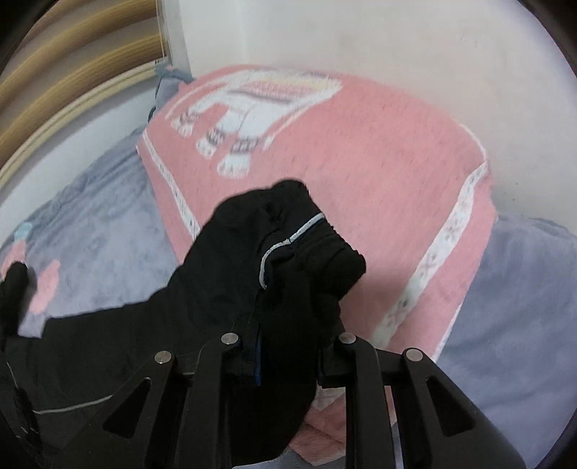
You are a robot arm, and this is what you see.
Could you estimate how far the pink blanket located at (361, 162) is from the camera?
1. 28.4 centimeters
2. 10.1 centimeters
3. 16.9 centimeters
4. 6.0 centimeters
3
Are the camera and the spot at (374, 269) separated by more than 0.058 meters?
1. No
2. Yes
2
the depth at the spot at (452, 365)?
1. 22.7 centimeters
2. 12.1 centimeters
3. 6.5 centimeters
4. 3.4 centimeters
2
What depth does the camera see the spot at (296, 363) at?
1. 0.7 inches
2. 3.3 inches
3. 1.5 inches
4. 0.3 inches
2
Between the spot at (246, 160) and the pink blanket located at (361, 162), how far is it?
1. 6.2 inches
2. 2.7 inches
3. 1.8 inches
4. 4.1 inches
4
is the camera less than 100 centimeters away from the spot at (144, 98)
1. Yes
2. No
1
